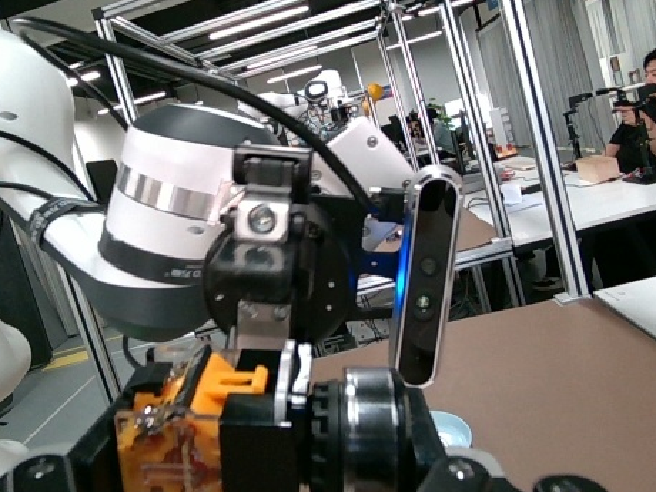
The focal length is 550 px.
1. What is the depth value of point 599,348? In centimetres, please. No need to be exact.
103
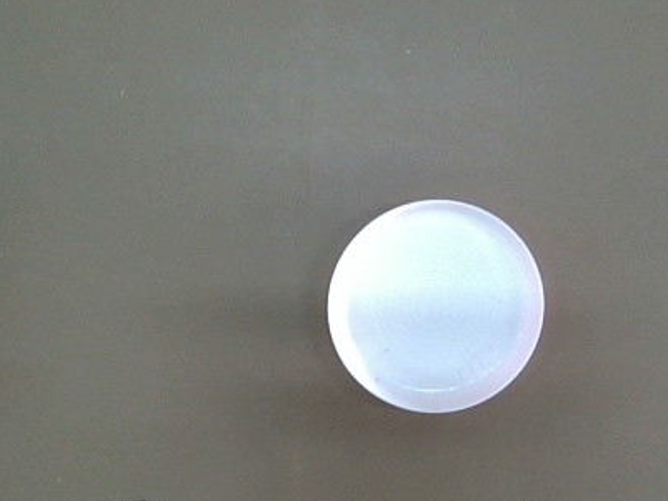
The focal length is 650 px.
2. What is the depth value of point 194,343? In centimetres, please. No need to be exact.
58
